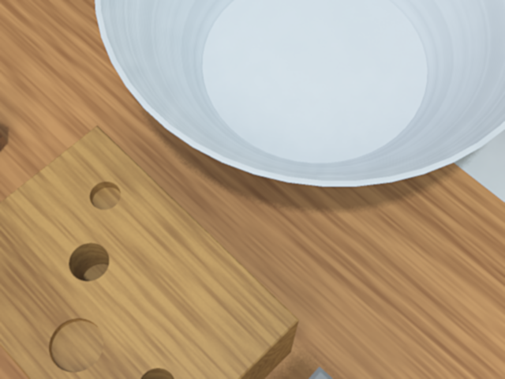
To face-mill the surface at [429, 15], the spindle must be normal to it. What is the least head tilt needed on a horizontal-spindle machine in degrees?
34
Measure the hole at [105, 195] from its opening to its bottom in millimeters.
5
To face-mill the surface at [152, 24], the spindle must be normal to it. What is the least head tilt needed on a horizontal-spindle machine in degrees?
32
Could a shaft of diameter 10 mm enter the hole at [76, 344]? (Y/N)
Y.
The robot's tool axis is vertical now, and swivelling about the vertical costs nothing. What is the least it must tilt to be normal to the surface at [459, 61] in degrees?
57
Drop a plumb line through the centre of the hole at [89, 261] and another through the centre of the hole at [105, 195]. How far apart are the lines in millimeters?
23
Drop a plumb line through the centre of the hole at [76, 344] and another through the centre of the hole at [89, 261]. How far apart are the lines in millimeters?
27
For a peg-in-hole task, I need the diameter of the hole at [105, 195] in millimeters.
10
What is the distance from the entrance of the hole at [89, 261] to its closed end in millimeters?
21
